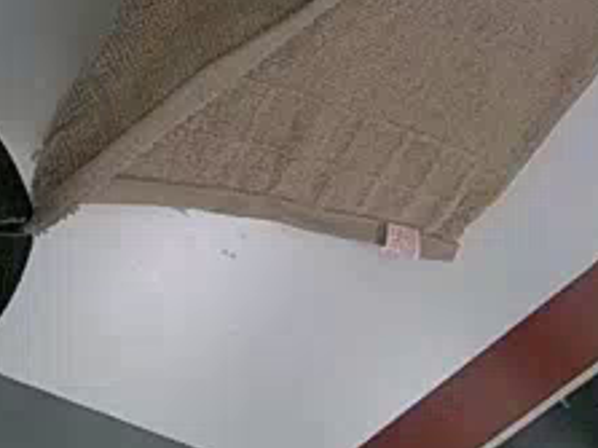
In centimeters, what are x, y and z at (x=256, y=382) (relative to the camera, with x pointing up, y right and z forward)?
(-11.0, -3.1, 40.4)

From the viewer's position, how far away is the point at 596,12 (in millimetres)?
330

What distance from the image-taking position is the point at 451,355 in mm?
489

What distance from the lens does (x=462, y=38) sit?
302mm

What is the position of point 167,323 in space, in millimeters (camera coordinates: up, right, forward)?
(-58, -78, 336)

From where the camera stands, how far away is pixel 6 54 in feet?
0.706

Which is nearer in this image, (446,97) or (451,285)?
(446,97)

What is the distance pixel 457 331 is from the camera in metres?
0.472

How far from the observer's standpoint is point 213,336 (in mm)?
358

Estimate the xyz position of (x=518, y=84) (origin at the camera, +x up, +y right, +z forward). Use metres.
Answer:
(0.077, 0.120, 0.338)

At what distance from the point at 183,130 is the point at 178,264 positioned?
0.276ft

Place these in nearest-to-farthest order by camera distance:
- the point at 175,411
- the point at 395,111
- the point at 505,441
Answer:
the point at 395,111 < the point at 175,411 < the point at 505,441

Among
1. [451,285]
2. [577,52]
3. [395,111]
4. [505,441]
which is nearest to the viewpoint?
[395,111]

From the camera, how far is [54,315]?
298 millimetres

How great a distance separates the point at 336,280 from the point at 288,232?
6.0cm

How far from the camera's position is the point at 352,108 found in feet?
0.974

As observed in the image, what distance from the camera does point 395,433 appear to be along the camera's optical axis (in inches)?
94.41

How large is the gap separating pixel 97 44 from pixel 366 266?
0.718 ft

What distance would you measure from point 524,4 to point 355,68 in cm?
9.5

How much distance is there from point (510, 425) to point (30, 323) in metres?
2.913

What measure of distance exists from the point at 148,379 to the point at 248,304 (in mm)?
80

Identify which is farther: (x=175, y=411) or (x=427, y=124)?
(x=175, y=411)
